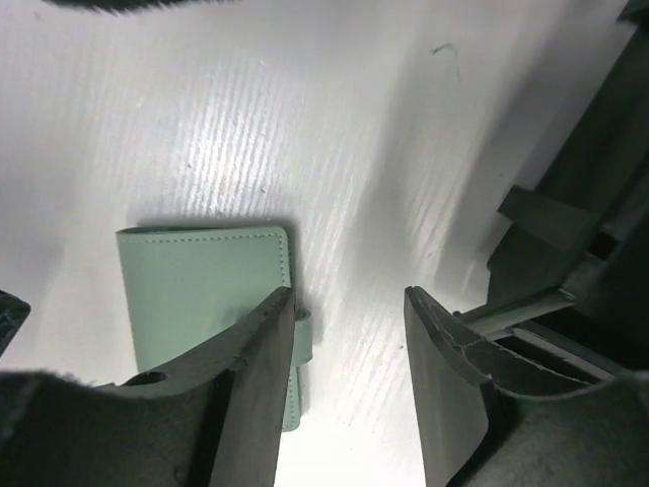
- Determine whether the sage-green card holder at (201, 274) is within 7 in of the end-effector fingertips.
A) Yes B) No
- A
